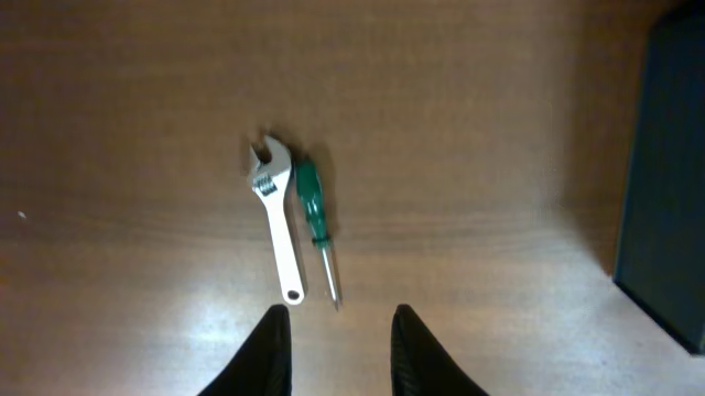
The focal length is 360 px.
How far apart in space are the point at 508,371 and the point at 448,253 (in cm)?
12.6

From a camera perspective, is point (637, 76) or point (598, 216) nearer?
point (637, 76)

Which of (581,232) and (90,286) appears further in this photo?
(90,286)

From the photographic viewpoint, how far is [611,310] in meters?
0.284

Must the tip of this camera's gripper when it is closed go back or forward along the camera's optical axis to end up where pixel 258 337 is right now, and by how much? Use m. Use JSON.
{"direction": "back", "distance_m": 0.018}

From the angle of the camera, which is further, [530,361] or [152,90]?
[530,361]

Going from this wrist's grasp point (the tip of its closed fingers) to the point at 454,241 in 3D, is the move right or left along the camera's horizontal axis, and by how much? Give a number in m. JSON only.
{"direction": "right", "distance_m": 0.081}

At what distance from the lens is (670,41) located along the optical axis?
210 mm

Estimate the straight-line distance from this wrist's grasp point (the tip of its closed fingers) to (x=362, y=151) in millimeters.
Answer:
192

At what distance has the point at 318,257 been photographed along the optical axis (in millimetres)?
307

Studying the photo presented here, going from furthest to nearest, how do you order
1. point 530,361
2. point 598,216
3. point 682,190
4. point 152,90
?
point 530,361
point 152,90
point 598,216
point 682,190

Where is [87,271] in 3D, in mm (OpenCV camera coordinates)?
(-262, 71, 348)

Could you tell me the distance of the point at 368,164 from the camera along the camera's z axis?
0.277 meters

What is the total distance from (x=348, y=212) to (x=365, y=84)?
10.1 centimetres

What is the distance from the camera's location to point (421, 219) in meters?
0.284

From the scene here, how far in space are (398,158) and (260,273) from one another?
160 mm

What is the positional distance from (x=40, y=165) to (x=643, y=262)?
1.615 feet

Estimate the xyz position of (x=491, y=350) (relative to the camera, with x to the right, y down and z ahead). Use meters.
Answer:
(0.120, 0.132, 0.310)

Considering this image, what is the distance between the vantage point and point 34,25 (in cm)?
28.2

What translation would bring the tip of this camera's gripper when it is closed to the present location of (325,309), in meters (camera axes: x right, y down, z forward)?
(-0.025, 0.066, 0.227)

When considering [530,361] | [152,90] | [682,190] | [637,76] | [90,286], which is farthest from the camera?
[90,286]

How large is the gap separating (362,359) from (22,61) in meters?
0.388

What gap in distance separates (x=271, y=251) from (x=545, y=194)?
0.738 ft

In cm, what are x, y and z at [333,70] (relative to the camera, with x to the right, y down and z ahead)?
(-1.5, -9.3, 26.0)

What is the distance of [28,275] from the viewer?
361 millimetres

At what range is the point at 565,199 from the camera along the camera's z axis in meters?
0.263

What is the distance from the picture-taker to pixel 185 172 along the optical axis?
30.1 cm
